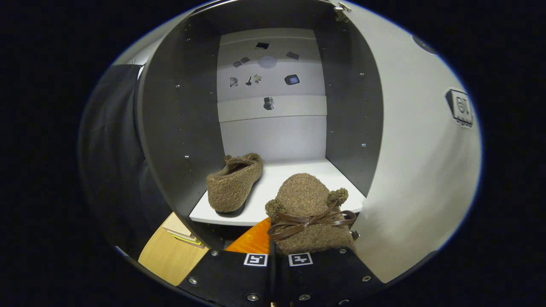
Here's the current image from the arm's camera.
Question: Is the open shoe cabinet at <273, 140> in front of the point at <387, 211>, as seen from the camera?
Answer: No.

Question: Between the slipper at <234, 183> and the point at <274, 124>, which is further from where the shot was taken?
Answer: The point at <274, 124>.

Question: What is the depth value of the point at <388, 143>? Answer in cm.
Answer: Around 14.3 centimeters.

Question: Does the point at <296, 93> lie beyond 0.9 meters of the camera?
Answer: No.

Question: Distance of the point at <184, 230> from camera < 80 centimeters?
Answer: Yes.

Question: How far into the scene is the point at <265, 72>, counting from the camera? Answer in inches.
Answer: Around 14.0 inches.

